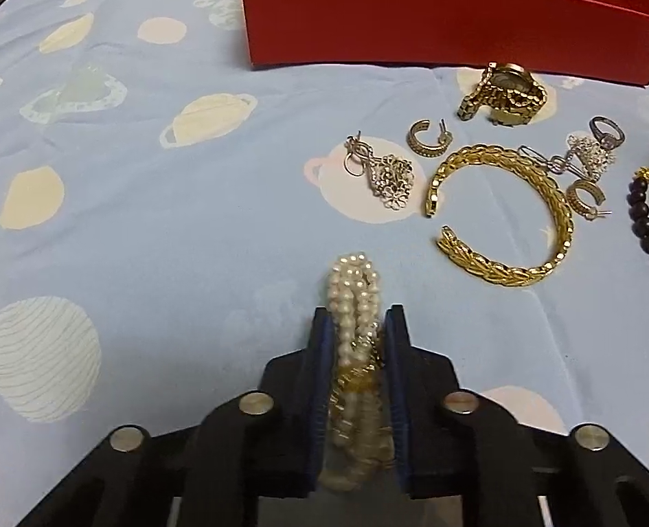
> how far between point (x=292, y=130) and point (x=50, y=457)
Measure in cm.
15.6
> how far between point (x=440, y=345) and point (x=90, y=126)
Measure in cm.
17.9
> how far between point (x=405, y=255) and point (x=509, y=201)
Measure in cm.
5.0
